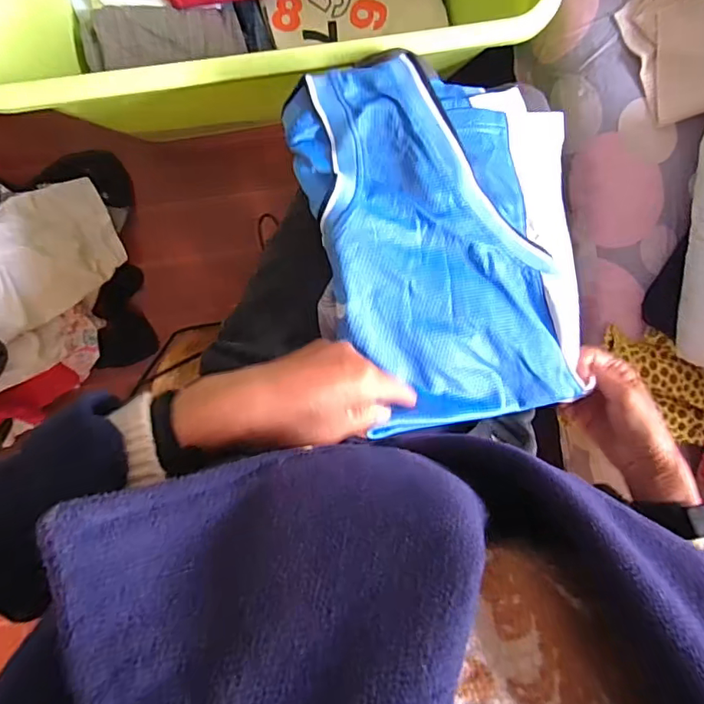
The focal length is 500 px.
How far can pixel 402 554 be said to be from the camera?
14.1 centimetres

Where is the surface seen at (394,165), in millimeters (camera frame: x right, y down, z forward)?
(39, -169, 425)

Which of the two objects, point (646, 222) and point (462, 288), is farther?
point (646, 222)

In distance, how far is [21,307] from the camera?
2.486ft

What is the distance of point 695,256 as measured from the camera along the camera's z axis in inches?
19.11

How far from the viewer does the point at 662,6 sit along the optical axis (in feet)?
1.52

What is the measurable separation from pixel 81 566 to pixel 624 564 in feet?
0.54

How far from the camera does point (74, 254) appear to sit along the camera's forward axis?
798 mm

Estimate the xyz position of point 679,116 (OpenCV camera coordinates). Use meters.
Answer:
(0.364, -0.261, 0.491)

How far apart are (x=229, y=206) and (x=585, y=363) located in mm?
665

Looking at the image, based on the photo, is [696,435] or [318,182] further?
[696,435]

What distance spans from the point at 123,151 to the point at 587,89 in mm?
744

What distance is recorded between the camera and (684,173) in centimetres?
50.8

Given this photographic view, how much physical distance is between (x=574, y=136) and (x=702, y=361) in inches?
11.22

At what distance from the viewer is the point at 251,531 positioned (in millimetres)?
148

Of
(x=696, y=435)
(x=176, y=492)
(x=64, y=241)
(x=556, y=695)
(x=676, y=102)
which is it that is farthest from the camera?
(x=64, y=241)

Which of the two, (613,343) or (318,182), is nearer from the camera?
(318,182)

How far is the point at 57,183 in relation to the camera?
0.80 meters

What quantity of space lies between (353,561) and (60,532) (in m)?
0.07

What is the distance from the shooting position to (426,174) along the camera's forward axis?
41.6 centimetres

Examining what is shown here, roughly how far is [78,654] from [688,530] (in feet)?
1.41

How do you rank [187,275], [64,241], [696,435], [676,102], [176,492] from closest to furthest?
[176,492] → [676,102] → [696,435] → [64,241] → [187,275]

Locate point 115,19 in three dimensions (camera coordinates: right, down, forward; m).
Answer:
(-0.335, -0.474, 0.673)
